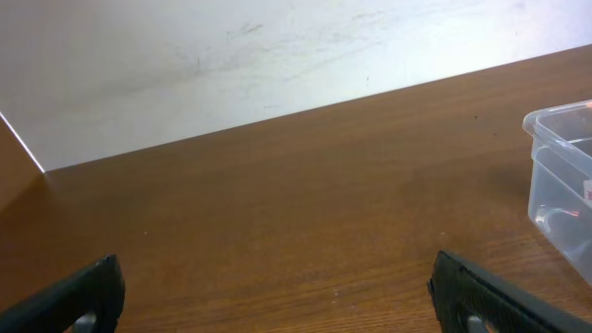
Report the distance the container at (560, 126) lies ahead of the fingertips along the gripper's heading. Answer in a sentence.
The approach-axis offset between the TCP and the container at (560, 126) is 0.170 m.
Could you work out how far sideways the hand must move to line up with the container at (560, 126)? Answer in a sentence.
For the fingers to line up with the container at (560, 126), the hand should shift 0.227 m right.
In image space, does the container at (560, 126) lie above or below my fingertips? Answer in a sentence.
In the photo, the container at (560, 126) is above the fingertips.
